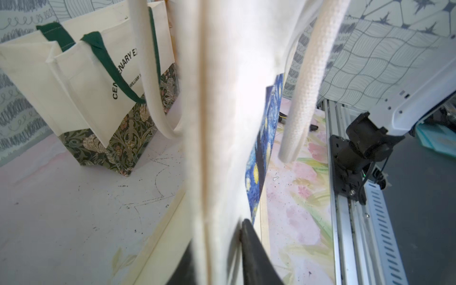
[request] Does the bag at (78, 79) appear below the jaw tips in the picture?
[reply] no
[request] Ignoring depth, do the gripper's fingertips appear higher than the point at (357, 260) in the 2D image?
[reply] yes
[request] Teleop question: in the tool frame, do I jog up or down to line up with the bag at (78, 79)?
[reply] up
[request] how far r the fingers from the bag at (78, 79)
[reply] approx. 27.5 cm
